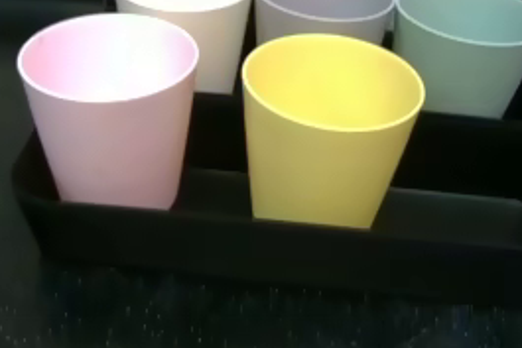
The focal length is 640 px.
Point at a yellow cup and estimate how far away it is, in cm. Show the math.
Position in the image: (333, 89)
Edge pixels: (319, 223), (338, 36)
Apparent span = sqrt((338 - 319)^2 + (223 - 36)^2) = 188 px
True span ≈ 8.5 cm
Distance = focal length * true span / apparent span = 640 * 8.5 / 188 = 28.9 cm
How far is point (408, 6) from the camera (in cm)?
34.7
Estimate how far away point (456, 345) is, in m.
0.26
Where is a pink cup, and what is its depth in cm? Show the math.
Position in the image: (105, 65)
Edge pixels: (95, 201), (112, 15)
Apparent span = sqrt((112 - 95)^2 + (201 - 15)^2) = 187 px
True span ≈ 8.4 cm
Distance = focal length * true span / apparent span = 640 * 8.4 / 187 = 28.7 cm
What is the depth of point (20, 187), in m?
0.28
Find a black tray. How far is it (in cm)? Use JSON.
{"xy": [517, 209], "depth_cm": 32.6}
